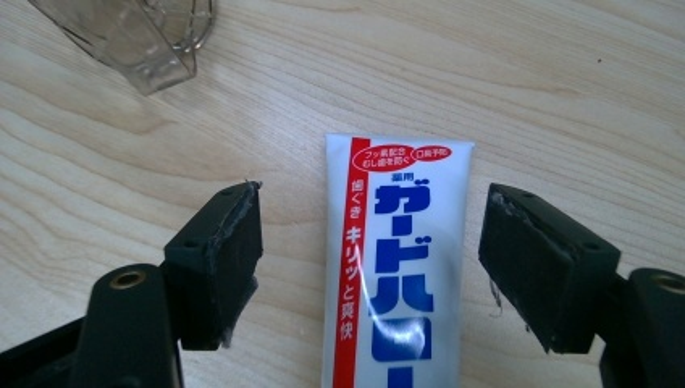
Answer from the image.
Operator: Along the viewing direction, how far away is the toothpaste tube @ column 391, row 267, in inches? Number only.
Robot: 4.4
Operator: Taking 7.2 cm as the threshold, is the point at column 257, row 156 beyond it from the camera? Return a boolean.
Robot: true
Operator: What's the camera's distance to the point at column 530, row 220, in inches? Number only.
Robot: 3.2
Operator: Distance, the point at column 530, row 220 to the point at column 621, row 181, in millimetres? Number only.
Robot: 105
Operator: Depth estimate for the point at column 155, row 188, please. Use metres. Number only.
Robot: 0.151
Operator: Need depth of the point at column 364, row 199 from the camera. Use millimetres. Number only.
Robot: 126
